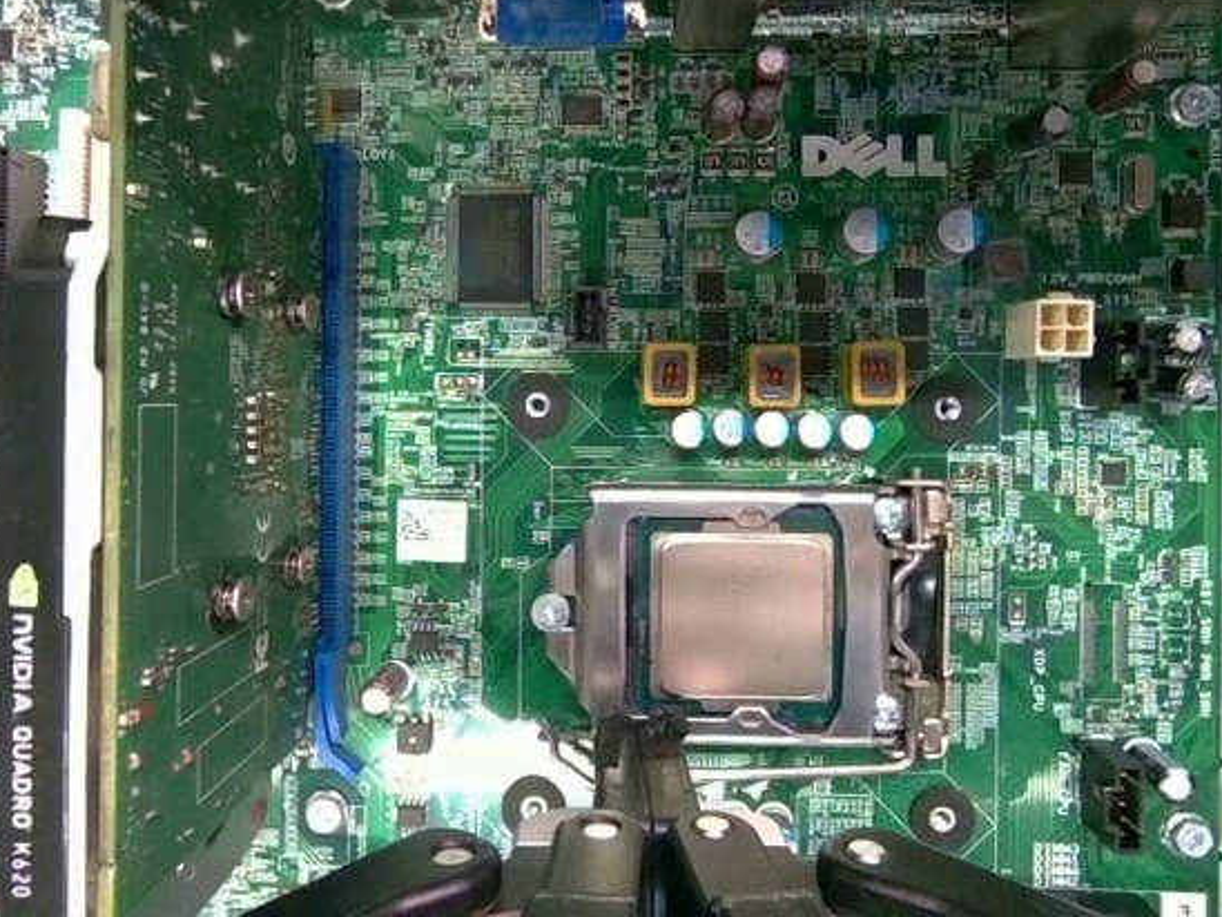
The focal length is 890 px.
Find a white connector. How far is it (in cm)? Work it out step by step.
Location: (1051, 324)
Edges: (1049, 295), (1049, 360)
Apparent size = 360 - 295 = 65 px
Actual size ≈ 1.1 cm
Distance = focal length * actual size / apparent size = 890 * 1.1 / 65 = 15.1 cm
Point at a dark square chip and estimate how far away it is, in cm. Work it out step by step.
Location: (496, 248)
Edges: (492, 188), (492, 304)
Apparent size = 304 - 188 = 116 px
Actual size ≈ 2.1 cm
Distance = focal length * actual size / apparent size = 890 * 2.1 / 116 = 16.1 cm
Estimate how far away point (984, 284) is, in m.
0.158
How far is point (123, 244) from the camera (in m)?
0.094
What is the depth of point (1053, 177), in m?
0.161
